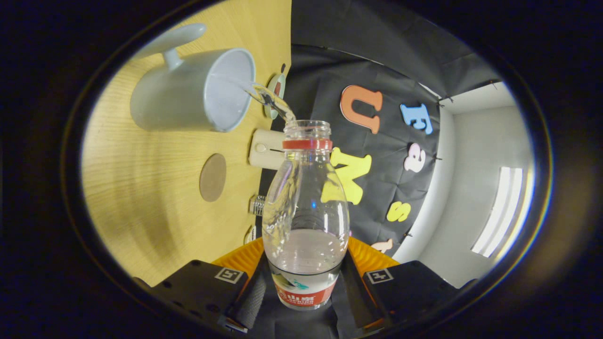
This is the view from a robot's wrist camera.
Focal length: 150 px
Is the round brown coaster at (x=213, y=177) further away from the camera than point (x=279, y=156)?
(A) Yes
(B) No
B
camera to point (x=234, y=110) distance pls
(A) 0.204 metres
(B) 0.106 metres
B
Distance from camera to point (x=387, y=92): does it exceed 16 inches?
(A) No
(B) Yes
B
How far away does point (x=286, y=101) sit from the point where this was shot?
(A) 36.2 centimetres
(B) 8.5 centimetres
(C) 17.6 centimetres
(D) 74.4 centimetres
D
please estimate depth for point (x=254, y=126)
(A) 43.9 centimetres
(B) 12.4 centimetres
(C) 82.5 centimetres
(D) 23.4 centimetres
A
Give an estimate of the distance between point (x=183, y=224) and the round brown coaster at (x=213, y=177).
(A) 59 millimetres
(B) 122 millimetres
B
